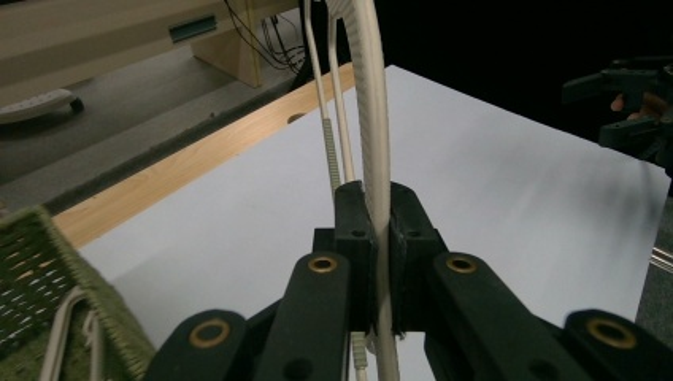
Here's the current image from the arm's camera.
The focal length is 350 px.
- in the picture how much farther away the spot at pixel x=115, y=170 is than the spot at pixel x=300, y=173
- 86.9 centimetres farther.
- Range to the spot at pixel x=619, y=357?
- I'd say 5.1 centimetres.
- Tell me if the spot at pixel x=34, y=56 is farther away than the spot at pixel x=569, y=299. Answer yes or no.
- yes
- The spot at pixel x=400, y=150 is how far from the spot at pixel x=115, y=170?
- Roughly 127.7 centimetres.
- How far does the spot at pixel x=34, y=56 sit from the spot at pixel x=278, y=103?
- Roughly 100.3 centimetres.
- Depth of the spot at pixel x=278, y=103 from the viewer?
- Looks like 63.7 centimetres.
